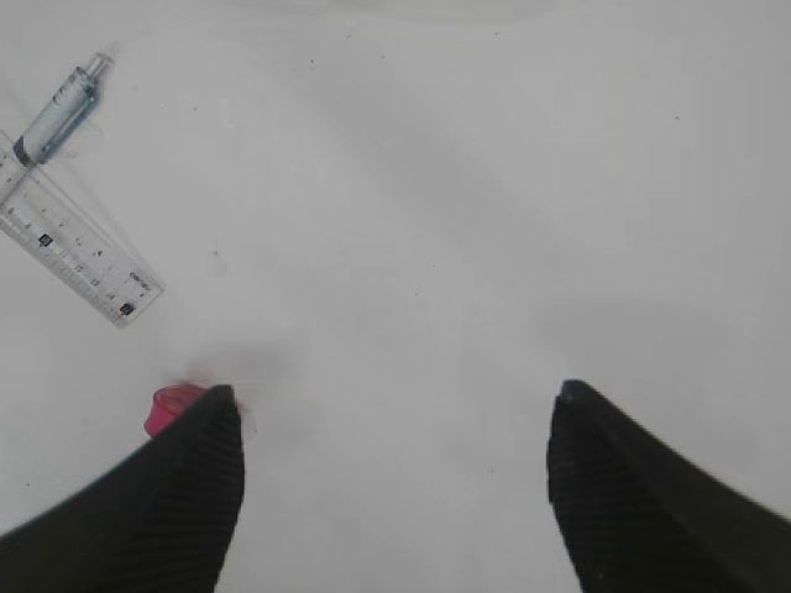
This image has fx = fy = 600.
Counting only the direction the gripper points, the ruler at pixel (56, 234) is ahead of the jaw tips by one hundred eighty-eight millimetres.
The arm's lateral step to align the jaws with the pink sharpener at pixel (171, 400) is one hundred five millimetres to the left.
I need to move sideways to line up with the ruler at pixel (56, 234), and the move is one hundred sixty-two millimetres to the left.
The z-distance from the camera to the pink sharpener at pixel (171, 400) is two hundred ninety-six millimetres.
